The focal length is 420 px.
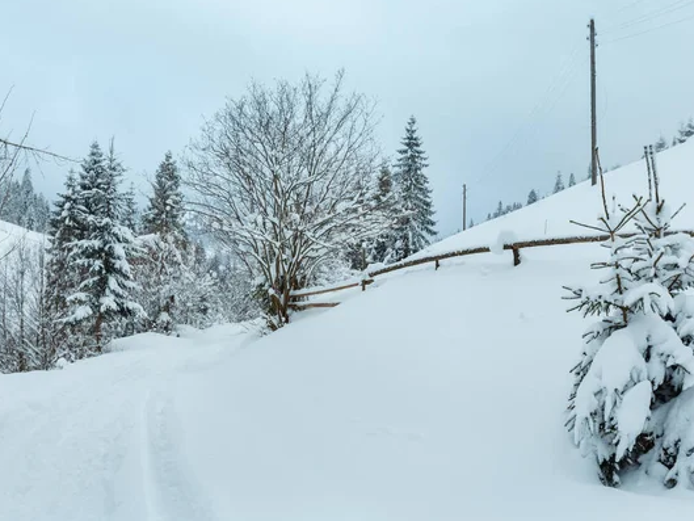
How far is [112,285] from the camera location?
19.3 m

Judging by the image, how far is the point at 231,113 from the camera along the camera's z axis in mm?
12255

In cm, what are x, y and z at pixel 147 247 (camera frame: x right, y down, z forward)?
(-1171, -78, 2488)

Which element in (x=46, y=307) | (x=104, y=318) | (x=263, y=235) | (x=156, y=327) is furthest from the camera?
(x=156, y=327)

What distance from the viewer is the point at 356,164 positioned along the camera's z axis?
1236 cm

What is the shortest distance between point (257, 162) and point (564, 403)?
33.1 ft

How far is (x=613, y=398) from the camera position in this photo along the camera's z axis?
2.67m

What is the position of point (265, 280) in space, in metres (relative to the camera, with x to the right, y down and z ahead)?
(-2.56, 0.62, 13.22)

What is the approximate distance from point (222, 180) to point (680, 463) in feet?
39.2

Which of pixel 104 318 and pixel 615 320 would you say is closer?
pixel 615 320

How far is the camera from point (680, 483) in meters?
2.58

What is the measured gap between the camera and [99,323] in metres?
19.6

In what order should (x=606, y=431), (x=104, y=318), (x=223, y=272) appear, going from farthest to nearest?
(x=223, y=272), (x=104, y=318), (x=606, y=431)

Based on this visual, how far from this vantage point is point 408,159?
28.6 meters

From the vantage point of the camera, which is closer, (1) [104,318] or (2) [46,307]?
(2) [46,307]

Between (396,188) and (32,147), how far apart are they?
40.0 ft

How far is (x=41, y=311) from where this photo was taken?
1602cm

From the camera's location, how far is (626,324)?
300cm

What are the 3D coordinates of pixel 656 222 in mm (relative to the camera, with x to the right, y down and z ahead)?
(2370, -293, 3110)

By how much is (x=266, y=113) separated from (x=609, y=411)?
37.4 ft

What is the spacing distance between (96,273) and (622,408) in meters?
21.4

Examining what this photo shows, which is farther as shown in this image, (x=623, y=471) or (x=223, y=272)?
(x=223, y=272)

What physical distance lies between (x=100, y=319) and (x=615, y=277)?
2148 centimetres
